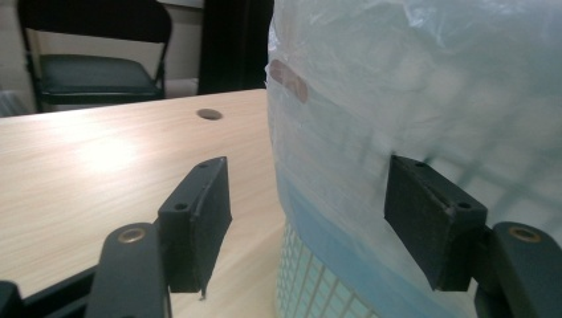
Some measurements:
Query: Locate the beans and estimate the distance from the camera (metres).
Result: I can't find the beans in this picture.
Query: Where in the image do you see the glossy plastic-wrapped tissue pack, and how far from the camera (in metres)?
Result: I don't see any glossy plastic-wrapped tissue pack in this image.
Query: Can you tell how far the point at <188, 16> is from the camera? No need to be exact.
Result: 1.73 metres
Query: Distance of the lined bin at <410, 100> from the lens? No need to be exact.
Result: 0.09 metres
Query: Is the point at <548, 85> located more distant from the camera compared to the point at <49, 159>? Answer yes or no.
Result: no
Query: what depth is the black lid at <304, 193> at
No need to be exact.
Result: I'd need a view that shows the black lid, and this one doesn't.
